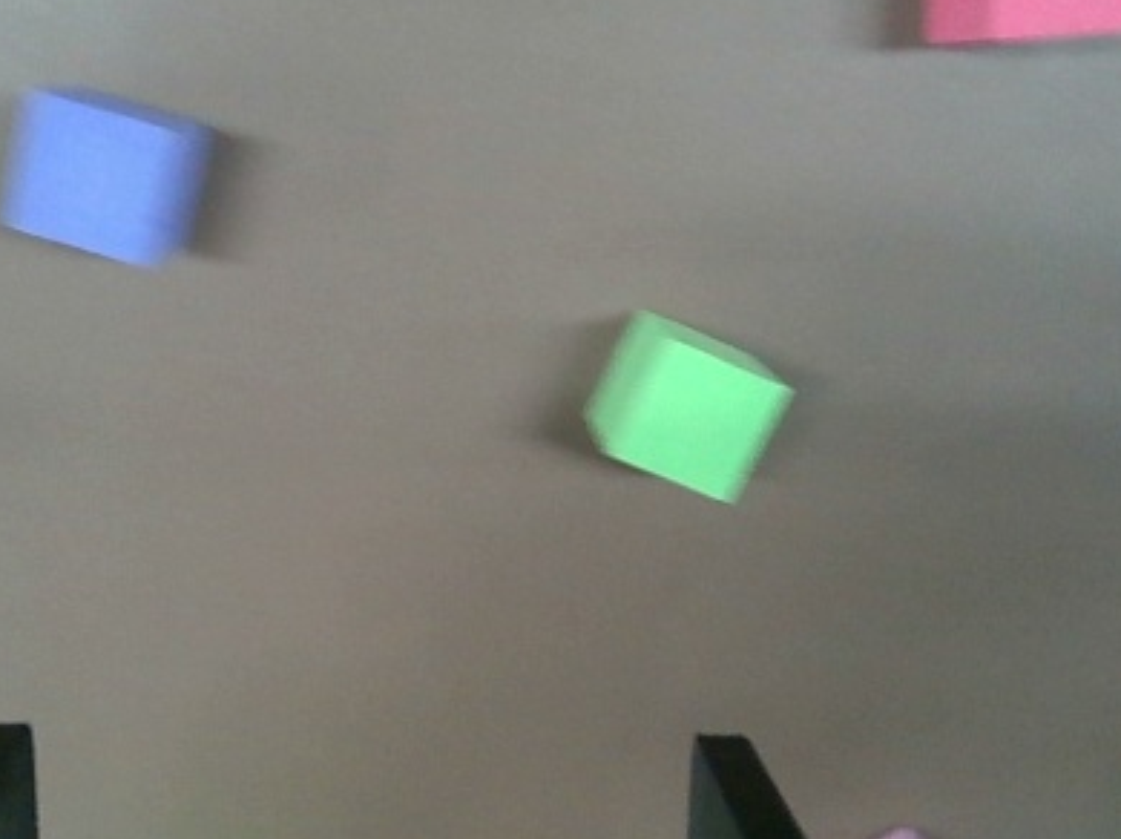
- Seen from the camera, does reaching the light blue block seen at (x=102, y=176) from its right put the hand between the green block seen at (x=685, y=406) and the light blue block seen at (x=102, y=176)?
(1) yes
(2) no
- 1
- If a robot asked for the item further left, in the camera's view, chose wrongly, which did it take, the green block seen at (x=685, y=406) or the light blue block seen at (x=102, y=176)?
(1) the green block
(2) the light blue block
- 1
